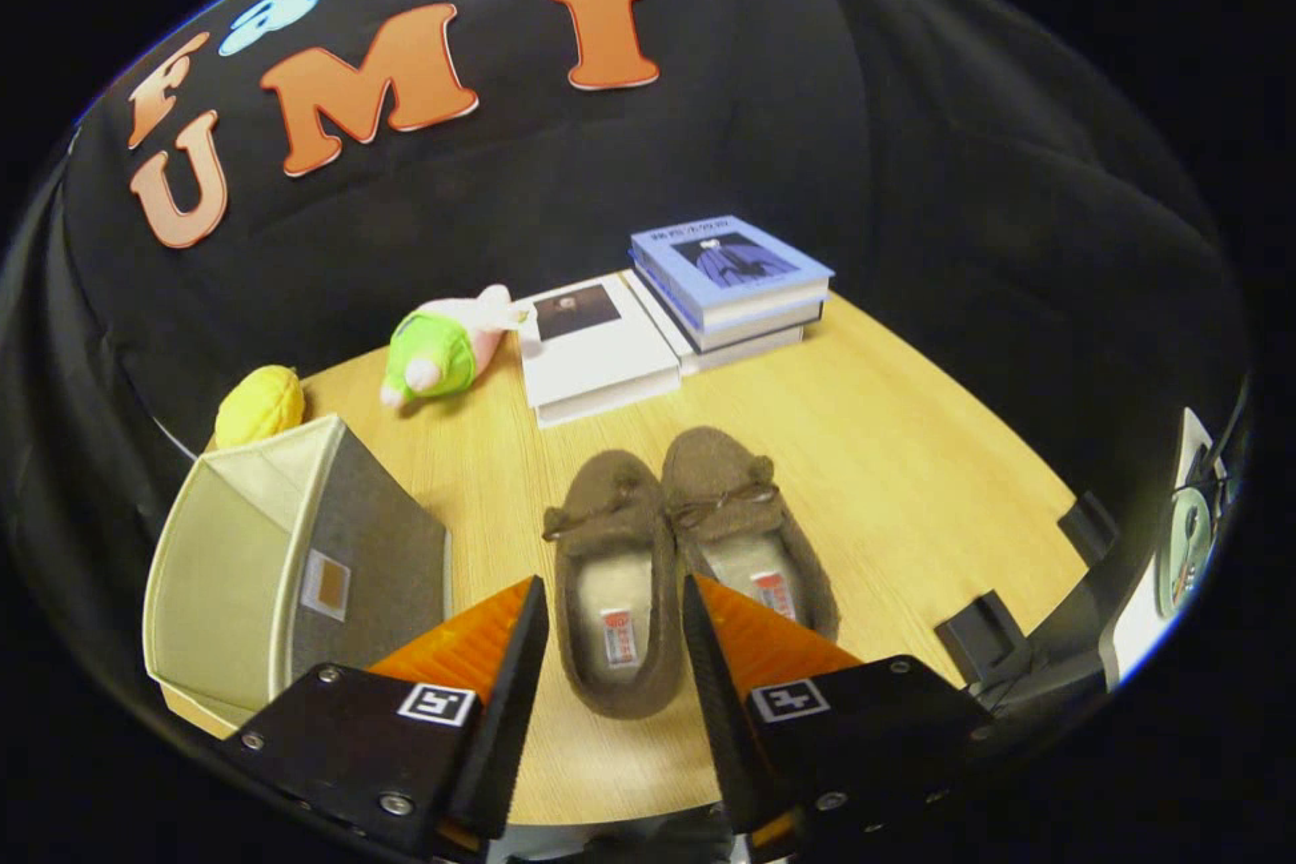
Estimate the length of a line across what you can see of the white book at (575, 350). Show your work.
Physical size ≈ 16.0 cm
Endpoints: (522, 366), (656, 328)
Size in pixels = √((656 − 522)² + (366 − 328)²) = 139 px
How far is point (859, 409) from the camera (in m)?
0.38
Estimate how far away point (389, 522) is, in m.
0.26
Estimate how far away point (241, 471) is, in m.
0.26
